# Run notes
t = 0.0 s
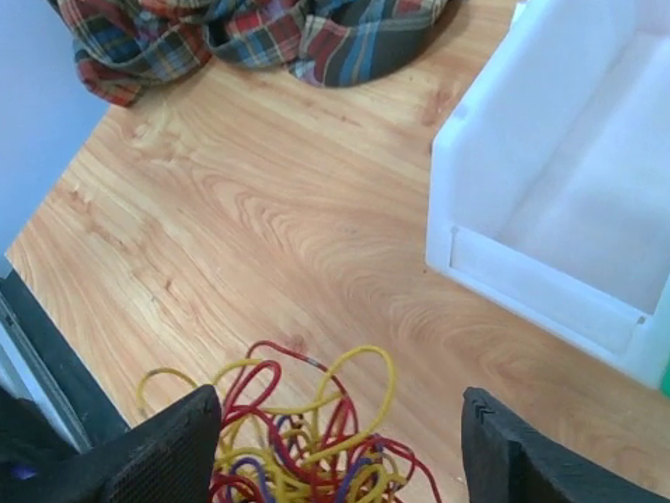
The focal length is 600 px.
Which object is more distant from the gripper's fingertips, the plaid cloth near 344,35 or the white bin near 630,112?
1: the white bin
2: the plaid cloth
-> 2
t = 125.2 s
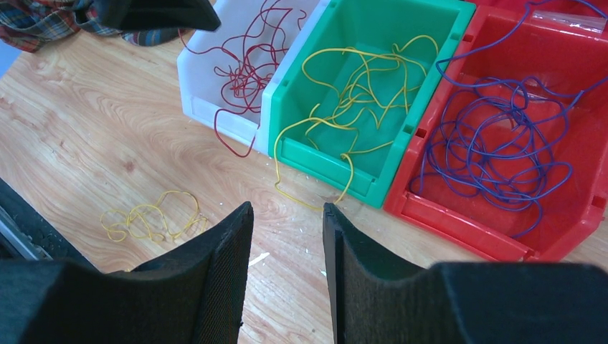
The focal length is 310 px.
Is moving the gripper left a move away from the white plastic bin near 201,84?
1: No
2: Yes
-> 1
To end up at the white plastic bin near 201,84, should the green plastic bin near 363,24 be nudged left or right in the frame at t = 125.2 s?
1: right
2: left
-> 2
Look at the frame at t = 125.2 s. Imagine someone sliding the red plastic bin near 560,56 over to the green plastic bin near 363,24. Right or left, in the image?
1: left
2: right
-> 1
